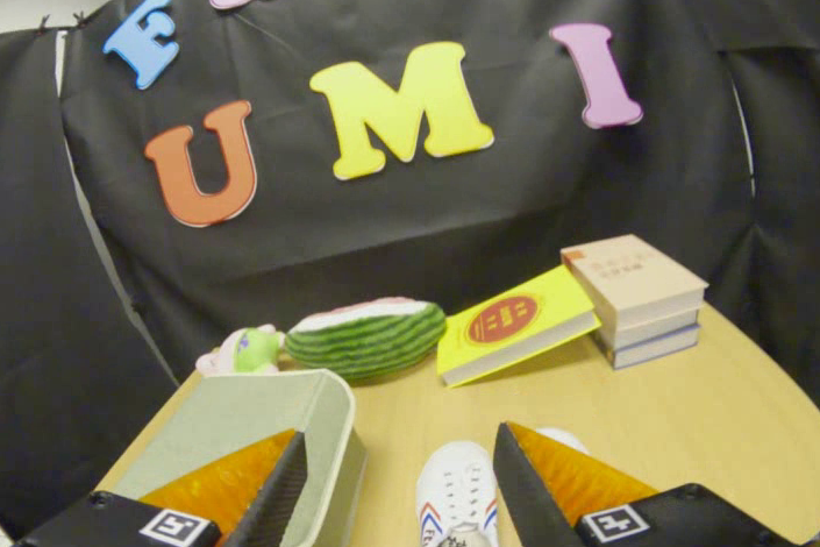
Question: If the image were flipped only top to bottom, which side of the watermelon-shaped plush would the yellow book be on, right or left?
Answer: right

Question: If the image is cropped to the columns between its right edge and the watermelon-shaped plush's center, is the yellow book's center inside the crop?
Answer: yes

